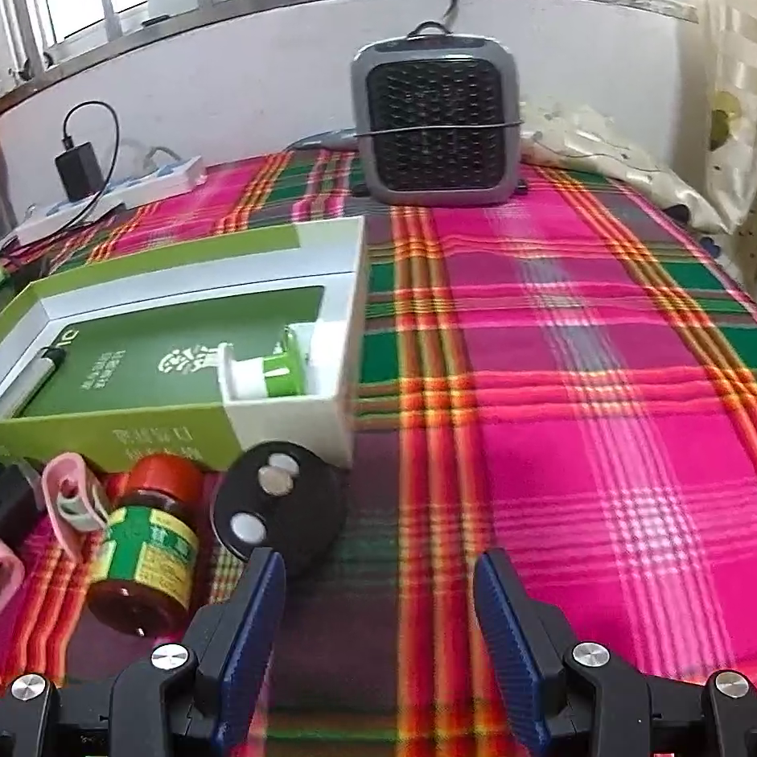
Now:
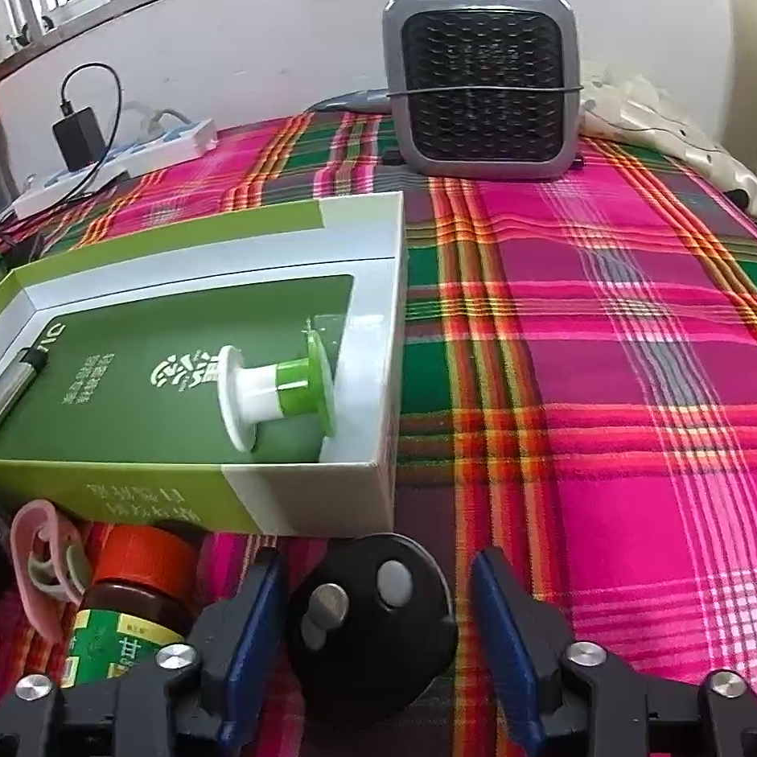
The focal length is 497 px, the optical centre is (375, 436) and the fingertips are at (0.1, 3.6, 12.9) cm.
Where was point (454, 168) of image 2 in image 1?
[412, 197]
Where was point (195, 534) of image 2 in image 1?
[201, 468]
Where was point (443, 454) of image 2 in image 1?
[391, 409]
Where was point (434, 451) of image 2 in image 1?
[384, 407]
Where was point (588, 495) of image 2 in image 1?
[508, 434]
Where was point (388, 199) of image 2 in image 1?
[351, 222]
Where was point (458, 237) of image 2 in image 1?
[412, 254]
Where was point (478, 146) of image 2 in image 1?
[431, 177]
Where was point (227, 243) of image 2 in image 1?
[217, 262]
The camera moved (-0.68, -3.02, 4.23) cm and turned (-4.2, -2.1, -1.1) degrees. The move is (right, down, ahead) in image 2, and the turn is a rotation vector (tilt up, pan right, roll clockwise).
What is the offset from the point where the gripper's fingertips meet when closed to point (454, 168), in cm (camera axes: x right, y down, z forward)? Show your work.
In image 1: (412, 197)
Lens distortion: too large to triangulate
Depth: about 27.5 cm
Right of the camera: about 4.9 cm
Down from the camera: about -16.7 cm
Offset = (right, down, depth) - fingertips = (4.9, -16.7, 27.5) - (0.1, 3.6, 12.9) = (4.8, -20.3, 14.6) cm
Would closing now pinch that exact spot? no
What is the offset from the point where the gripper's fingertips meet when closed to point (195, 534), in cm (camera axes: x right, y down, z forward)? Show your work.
In image 1: (201, 468)
Lens distortion: small
Without the rotation = (201, 468) rotated by (4.2, 2.1, 1.1) degrees = (221, 428)
Shift in y = 428 - 534 = -106 px
Pixels from centre = 428 - 436 = -8 px
Depth = (focal length * move down - pixels from centre * move ahead) / shift = (497 * (-3.02) - (-8) * 4.23) / (-106) = (-1500.94 - (-33.84)) / (-106) = -1467.1 / (-106) = 13.8 cm
Right of the camera: about -5.3 cm
Down from the camera: about 2.9 cm
Offset = (right, down, depth) - fingertips = (-5.3, 2.9, 13.8) - (0.1, 3.6, 12.9) = (-5.4, -0.7, 0.9) cm
Would closing now pinch that exact spot? no
